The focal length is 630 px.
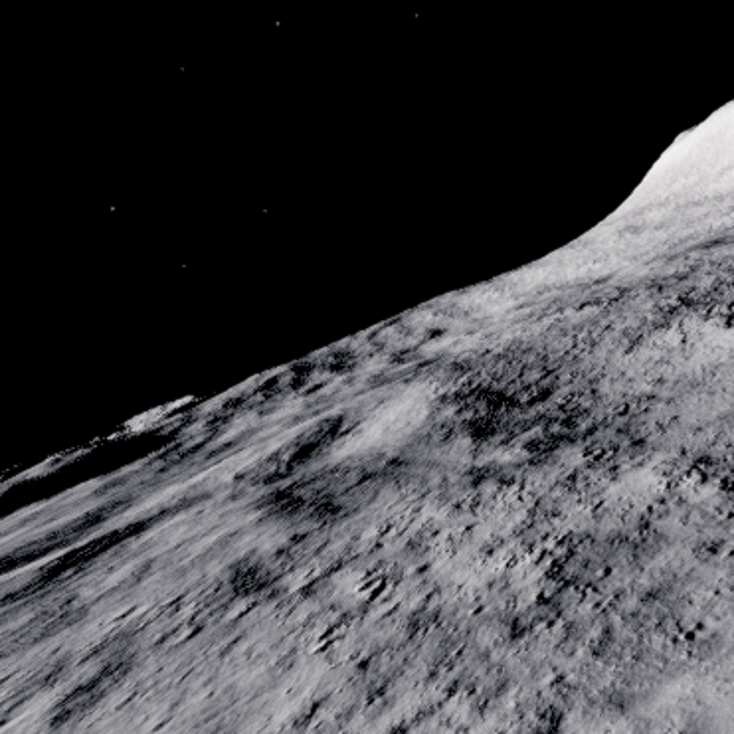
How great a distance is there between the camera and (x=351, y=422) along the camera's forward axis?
67.4 m

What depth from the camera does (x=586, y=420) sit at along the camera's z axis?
1395 inches

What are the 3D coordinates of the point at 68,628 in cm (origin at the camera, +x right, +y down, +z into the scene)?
(-1503, 1285, 3176)

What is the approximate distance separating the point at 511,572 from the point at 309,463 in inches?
1600

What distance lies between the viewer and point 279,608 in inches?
901

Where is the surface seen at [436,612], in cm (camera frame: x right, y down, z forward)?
(158, 607, 1727)

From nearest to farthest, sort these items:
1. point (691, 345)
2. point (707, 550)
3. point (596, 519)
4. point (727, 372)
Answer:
point (707, 550) < point (596, 519) < point (727, 372) < point (691, 345)

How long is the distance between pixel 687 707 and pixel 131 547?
150ft

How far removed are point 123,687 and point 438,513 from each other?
13072mm

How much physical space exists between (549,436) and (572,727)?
25.5 metres

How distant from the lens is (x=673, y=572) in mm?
14473

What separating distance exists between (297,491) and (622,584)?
104 ft

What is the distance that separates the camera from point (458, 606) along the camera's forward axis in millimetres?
17118

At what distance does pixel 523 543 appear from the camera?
66.2ft

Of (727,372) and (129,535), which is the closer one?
(727,372)

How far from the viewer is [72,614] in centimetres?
3423

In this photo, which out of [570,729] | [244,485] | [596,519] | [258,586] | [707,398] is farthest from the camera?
[244,485]

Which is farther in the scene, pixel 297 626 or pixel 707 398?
pixel 707 398

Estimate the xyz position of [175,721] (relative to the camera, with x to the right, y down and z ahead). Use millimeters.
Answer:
(-4997, 8860, 16834)

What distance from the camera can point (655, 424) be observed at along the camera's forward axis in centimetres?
2886

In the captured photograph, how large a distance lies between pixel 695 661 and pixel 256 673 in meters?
11.3

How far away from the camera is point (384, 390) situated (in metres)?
80.7

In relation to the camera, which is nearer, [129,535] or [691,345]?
[691,345]
